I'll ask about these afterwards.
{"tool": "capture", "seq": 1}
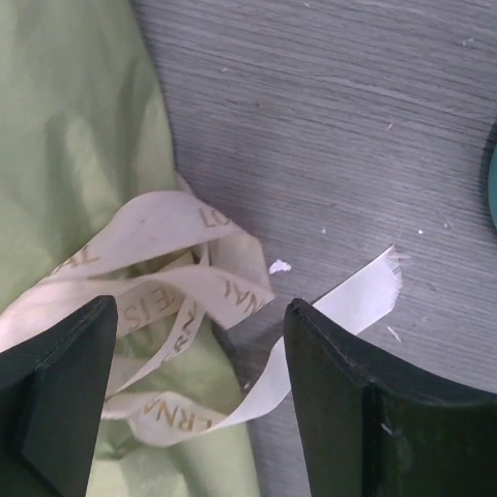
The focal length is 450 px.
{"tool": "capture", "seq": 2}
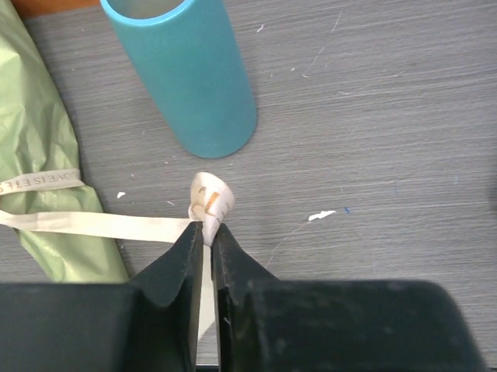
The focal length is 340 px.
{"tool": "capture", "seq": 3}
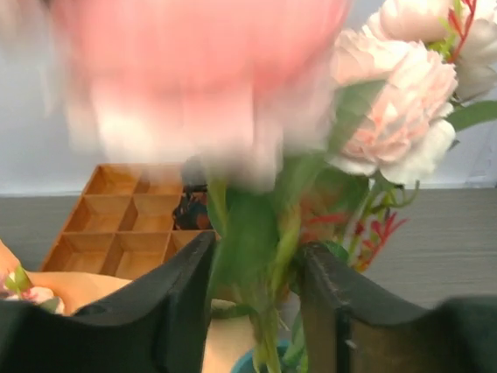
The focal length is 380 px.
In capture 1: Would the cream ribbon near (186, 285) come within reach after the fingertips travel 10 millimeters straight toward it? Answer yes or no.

No

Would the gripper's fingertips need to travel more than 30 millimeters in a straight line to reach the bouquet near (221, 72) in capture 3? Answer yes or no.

Yes

